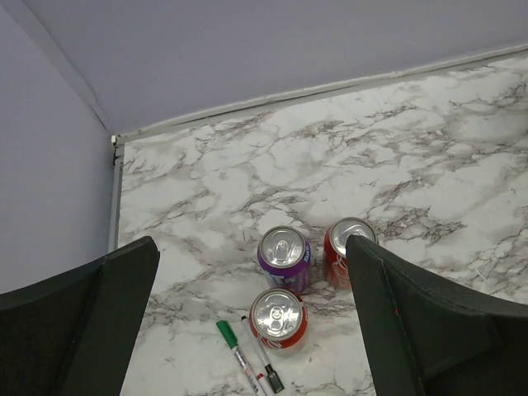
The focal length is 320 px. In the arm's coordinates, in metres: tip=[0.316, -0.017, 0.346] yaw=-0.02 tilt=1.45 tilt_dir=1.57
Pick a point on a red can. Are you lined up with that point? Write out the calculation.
Red can: pixel (277, 313)
Where the gripper would land if lowered straight down: (284, 334)
Error right in the picture ≈ -0.006 m
Error up in the picture ≈ 0.021 m
Picture right, in the arm's axes = (cos(yaw), sin(yaw)) = (cos(-0.02), sin(-0.02)) = (1.000, -0.020)
Picture up, in the arm's axes = (-sin(yaw), cos(yaw)) = (0.020, 1.000)
Move = error right * picture right + error up * picture up = -0.006 * (1.000, -0.020) + 0.021 * (0.020, 1.000) = (-0.006, 0.021) m
Goal = tip + move = (0.316, -0.017) + (-0.006, 0.021) = (0.310, 0.004) m
Distance to move = sqrt((-0.006)^2 + 0.021^2) = 0.022 m
Lined up (within 0.02 m)? 0.022 >= 0.02, so no
